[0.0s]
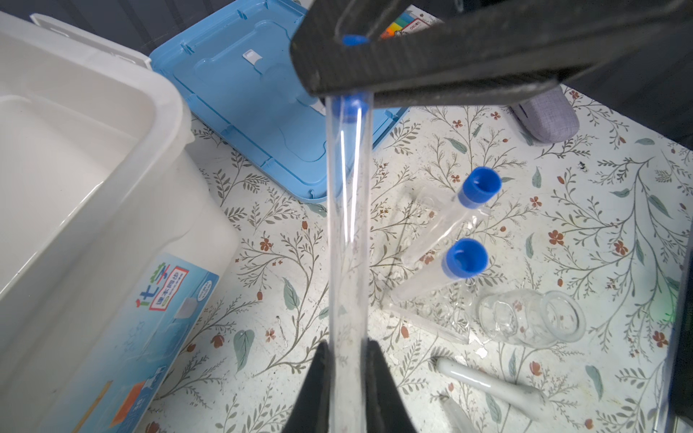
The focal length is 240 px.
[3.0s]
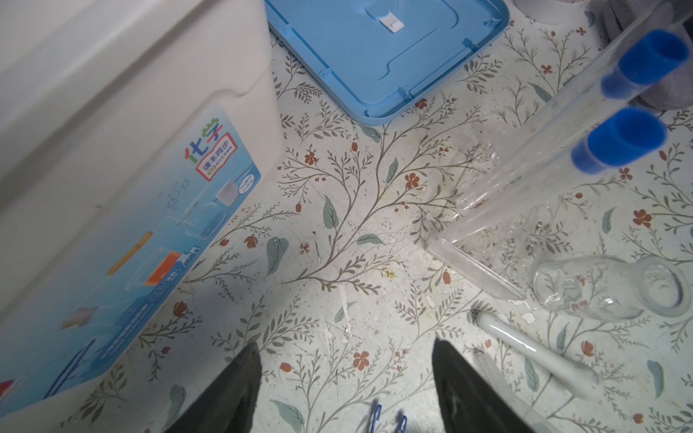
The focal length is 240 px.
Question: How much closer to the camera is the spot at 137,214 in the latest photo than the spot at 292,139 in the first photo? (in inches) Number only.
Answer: 7.6

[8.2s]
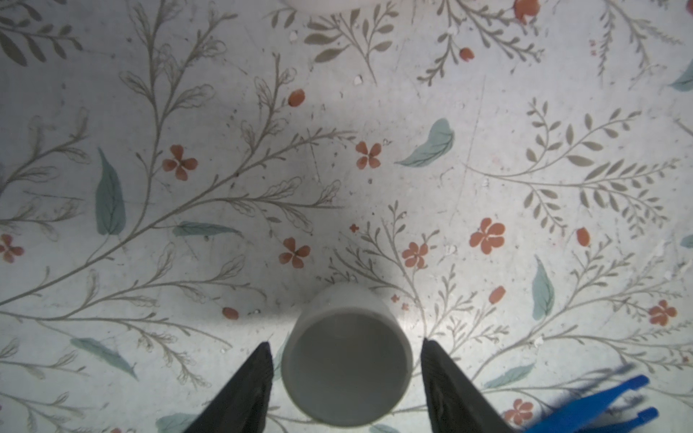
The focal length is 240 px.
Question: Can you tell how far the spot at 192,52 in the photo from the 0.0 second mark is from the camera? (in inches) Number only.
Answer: 14.4

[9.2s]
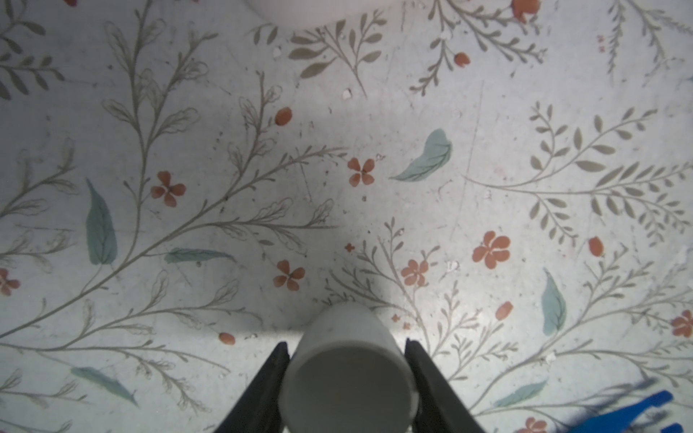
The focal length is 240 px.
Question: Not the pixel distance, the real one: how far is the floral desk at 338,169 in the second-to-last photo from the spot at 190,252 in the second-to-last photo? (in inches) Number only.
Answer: 3.1

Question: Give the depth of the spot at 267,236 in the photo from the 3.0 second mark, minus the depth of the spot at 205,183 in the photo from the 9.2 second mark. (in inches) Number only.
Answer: 4.9

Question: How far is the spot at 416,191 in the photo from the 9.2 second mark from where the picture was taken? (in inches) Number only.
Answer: 4.2

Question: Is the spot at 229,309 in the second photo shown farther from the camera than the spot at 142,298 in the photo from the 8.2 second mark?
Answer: Yes.

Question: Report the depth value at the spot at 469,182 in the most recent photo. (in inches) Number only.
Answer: 4.2

